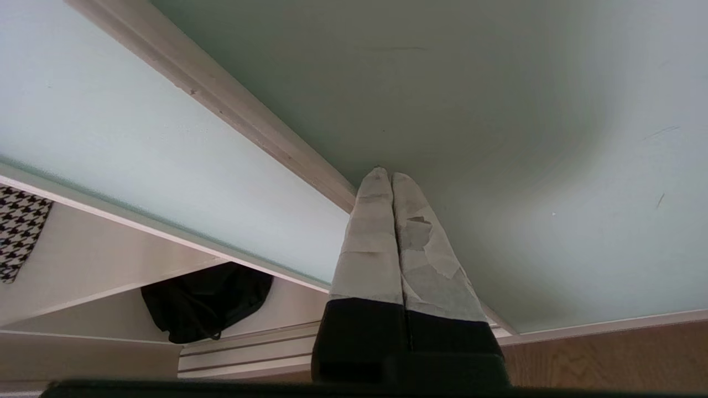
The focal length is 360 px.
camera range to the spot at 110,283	53.9cm
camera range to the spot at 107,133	16.0cm
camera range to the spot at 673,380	62.7cm
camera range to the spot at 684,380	62.1cm
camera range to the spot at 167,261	50.3cm
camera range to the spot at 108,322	86.4cm
